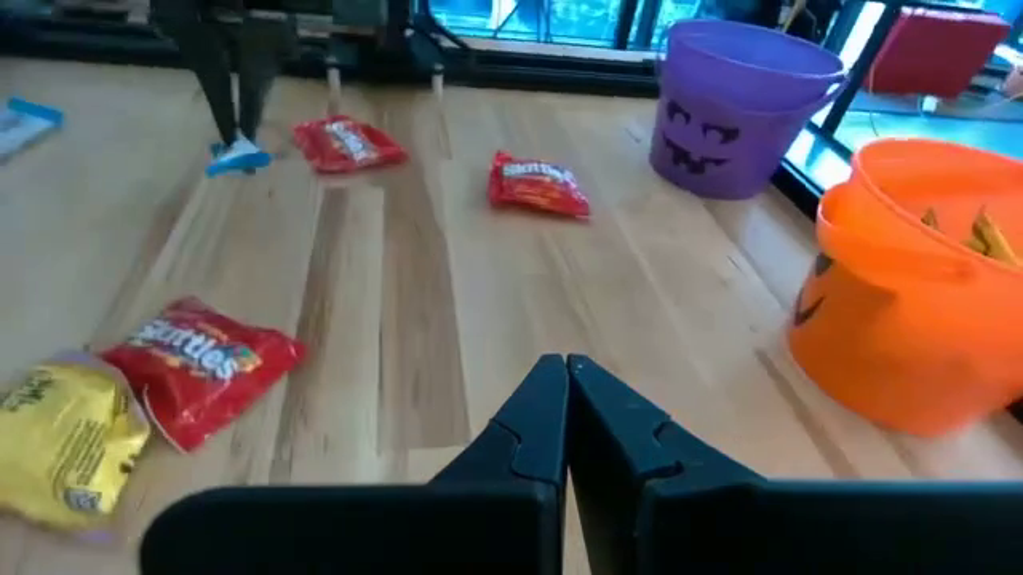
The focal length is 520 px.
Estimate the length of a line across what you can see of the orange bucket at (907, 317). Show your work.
Physical size ≈ 16.6 cm
Edges: (905, 139), (905, 430)
Size in pixels = 430 − 139 = 291 px
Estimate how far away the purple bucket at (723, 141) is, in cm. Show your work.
Physical size ≈ 12.1 cm
Edges: (663, 67), (788, 146)
Size in pixels = √((788 − 663)² + (146 − 67)²) = 148 px
Depth = focal length × physical size / size in pixels = 520 × 12.1 / 148 = 42.5 cm
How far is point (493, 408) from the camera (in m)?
0.261
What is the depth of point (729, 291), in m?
0.360
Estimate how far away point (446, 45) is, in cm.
60.5
